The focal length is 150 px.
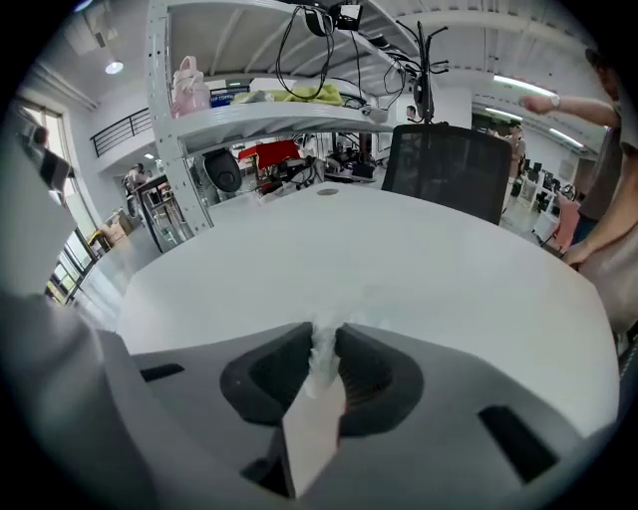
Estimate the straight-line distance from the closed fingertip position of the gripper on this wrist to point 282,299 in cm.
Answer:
5.4

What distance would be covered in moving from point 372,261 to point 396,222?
110mm

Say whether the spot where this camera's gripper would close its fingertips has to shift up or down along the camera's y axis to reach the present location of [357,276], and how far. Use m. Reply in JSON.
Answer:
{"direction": "up", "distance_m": 0.024}

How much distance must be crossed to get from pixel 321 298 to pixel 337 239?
10.1 cm

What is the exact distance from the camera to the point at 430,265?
161 mm

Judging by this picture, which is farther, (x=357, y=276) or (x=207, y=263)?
(x=207, y=263)

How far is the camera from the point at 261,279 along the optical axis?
0.17 m

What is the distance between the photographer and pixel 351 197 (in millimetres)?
344

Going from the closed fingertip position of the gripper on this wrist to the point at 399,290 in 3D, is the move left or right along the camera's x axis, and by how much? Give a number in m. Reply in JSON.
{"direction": "right", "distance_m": 0.085}

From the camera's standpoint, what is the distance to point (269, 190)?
603 millimetres

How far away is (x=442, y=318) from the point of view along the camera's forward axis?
0.11 m

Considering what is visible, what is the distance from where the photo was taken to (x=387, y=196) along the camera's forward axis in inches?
13.19

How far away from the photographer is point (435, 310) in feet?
0.39

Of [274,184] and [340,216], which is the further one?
[274,184]

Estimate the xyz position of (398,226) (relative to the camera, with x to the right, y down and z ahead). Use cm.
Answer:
(12.3, -3.9, 23.2)

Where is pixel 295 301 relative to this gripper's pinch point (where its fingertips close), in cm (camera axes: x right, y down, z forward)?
(-2.1, -0.2, 3.9)

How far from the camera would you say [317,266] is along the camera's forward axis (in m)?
0.18

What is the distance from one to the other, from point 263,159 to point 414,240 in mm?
2443

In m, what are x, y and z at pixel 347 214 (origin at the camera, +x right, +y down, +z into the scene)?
(0.046, -0.068, 0.279)

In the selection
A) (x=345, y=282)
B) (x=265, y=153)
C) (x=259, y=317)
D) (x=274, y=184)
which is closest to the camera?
(x=259, y=317)

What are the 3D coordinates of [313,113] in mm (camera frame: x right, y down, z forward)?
(-34, -471, 408)

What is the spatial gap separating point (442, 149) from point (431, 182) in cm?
13.9

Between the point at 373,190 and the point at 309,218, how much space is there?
0.21 m

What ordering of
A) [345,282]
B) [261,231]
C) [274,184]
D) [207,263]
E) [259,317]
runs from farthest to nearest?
1. [274,184]
2. [261,231]
3. [207,263]
4. [345,282]
5. [259,317]

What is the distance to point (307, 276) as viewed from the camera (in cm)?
17.0

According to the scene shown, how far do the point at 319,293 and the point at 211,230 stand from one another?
300 mm

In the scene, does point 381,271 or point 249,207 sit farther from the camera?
point 249,207
